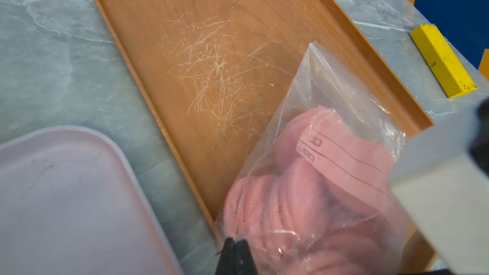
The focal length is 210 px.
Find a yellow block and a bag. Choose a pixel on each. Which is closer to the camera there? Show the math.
Yellow block: pixel (455, 80), depth: about 23.1 cm
Bag: pixel (311, 208), depth: about 10.6 cm
Depths: 10.6 < 23.1
Closer to the camera: bag
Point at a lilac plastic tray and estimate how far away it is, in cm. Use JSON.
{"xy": [60, 247], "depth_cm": 10.6}
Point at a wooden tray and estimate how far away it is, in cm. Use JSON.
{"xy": [213, 20], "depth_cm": 18.5}
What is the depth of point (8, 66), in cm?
13.3
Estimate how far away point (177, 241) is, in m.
0.122
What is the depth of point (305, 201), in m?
0.106
